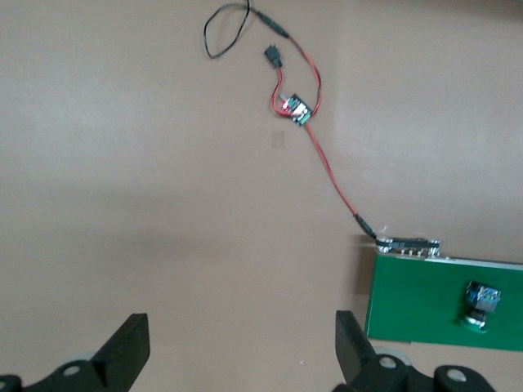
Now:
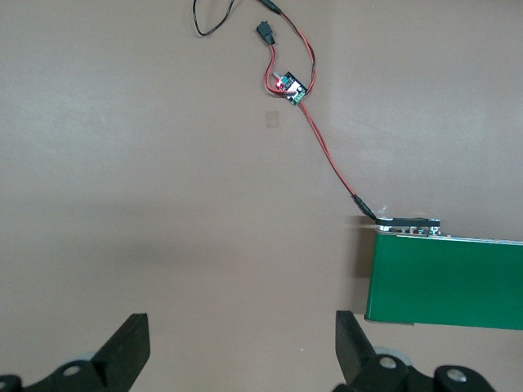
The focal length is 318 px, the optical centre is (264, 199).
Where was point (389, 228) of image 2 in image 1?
[389, 249]
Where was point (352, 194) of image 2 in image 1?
[354, 214]
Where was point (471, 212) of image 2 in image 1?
[471, 234]
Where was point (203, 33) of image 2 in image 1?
[212, 56]
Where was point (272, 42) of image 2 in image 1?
[280, 65]
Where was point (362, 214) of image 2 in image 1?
[363, 233]
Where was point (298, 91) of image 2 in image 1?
[304, 113]
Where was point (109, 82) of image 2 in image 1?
[121, 101]
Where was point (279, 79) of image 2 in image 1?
[285, 101]
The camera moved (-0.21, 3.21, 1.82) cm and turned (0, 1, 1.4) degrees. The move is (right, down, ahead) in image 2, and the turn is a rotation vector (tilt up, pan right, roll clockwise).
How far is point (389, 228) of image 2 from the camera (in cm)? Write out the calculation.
Match in image 1: (389, 249)
Lens distortion: small
With the camera's turn undone = (389, 249) rotated by (0, -1, -1.4) degrees = (384, 246)
Disparity in y = 246 − 228 = 18 px
Pixels from centre = 246 − 199 = 47 px
Depth = (focal length × move down − pixels from centre × move ahead) / disparity = (318 × 3.21 − 47 × 1.82) / 18 = (1020.78 − 85.54) / 18 = 935.24 / 18 = 52.0 cm
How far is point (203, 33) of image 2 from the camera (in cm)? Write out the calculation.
Match in image 1: (212, 56)
Lens distortion: small
With the camera's turn undone = (212, 56) rotated by (0, -1, -1.4) degrees = (203, 57)
Disparity in y = 57 − 33 = 24 px
Pixels from centre = 57 − 199 = -142 px
Depth = (focal length × move down − pixels from centre × move ahead) / disparity = (318 × 3.21 − (-142) × 1.82) / 24 = (1020.78 − (-258.44)) / 24 = 1279.22 / 24 = 53.3 cm
